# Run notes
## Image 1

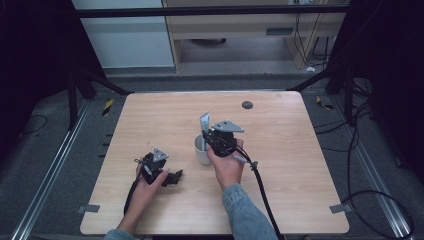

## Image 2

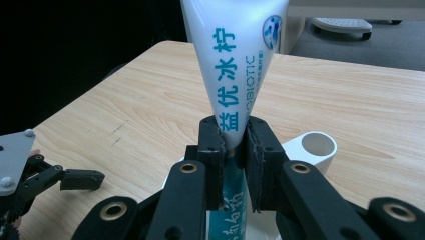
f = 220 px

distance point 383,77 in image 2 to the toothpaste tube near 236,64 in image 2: 359 mm.
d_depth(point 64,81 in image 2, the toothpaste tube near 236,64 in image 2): 1236 mm.
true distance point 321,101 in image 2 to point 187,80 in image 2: 224 mm.
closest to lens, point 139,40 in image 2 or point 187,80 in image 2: Point 187,80 in image 2.
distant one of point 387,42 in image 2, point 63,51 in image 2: Point 387,42 in image 2.
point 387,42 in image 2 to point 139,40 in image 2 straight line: 1798 mm.
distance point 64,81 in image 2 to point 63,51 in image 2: 177 mm.
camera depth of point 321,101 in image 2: 309 mm.
